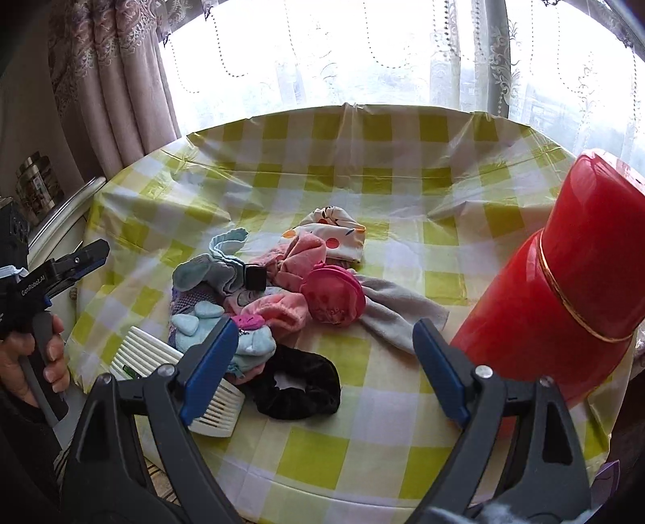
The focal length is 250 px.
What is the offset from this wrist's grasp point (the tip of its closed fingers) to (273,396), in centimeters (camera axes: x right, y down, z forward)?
(-5.1, 10.1, 7.1)

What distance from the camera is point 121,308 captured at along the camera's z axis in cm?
31.5

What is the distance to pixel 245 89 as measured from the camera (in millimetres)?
480

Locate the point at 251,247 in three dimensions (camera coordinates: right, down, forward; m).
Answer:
(-0.125, -0.005, 0.403)

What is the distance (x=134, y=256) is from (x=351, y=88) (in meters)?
0.56

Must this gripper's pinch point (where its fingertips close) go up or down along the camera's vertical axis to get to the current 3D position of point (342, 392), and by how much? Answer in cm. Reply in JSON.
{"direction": "down", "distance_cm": 10.3}

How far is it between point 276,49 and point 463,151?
0.45 metres

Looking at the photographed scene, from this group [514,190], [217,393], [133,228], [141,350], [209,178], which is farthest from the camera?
[209,178]

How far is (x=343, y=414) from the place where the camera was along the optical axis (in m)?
0.20

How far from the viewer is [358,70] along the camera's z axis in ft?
1.37

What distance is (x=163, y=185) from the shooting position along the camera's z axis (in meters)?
0.43

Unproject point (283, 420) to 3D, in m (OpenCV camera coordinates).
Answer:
(-0.042, 0.166, 0.199)

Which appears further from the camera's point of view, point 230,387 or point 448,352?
point 230,387

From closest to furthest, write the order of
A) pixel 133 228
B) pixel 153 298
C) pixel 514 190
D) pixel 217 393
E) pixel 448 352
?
pixel 448 352
pixel 217 393
pixel 514 190
pixel 153 298
pixel 133 228

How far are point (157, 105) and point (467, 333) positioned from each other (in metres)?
0.68

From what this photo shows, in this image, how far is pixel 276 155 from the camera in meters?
0.49

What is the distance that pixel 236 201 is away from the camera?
18.90 inches

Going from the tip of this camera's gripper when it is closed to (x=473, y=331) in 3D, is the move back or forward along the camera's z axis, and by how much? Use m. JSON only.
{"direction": "forward", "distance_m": 0.023}

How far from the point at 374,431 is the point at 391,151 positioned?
444 millimetres

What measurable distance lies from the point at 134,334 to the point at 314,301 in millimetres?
180

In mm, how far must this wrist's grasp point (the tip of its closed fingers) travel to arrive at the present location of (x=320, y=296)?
122

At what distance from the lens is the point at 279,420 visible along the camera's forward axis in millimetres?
199

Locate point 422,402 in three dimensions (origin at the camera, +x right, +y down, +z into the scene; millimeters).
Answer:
(92, 146, 193)

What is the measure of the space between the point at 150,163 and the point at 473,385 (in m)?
0.62

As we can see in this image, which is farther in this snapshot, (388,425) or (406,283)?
(406,283)

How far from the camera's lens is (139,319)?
30.9 cm
